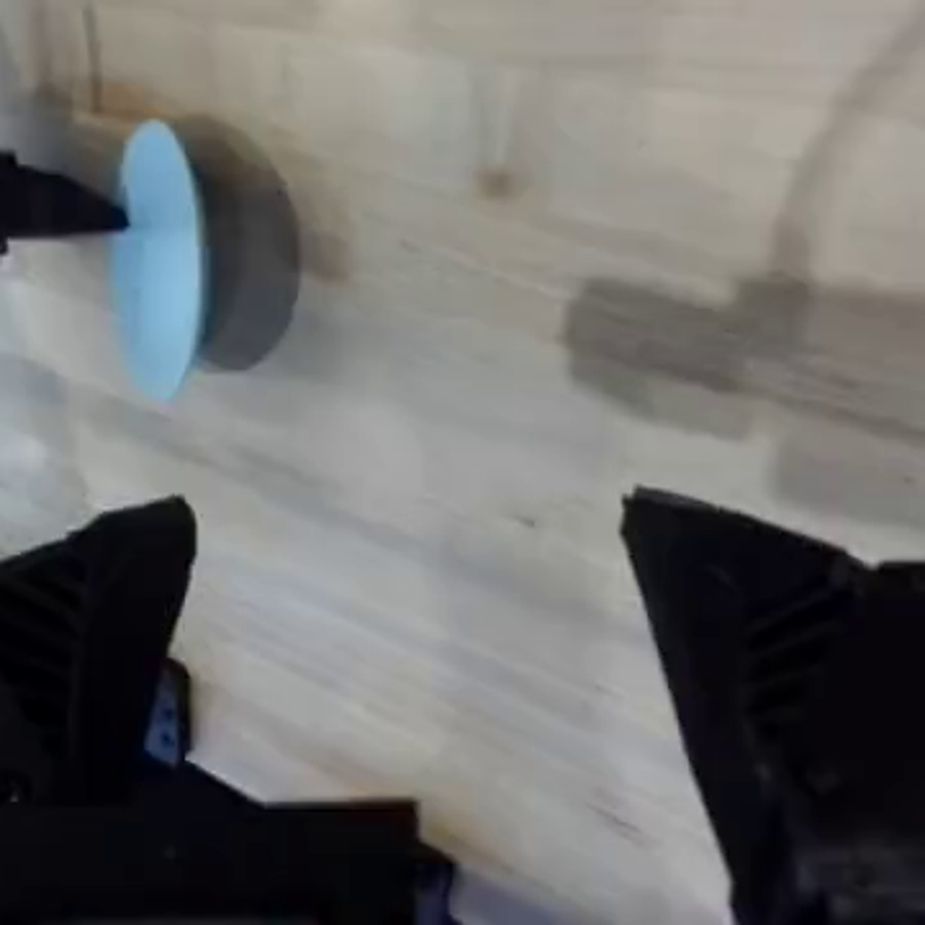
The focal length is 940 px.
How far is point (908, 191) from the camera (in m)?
0.266
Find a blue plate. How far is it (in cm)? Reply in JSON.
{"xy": [160, 255], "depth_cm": 40.2}
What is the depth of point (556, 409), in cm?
34.8
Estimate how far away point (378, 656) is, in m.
0.440
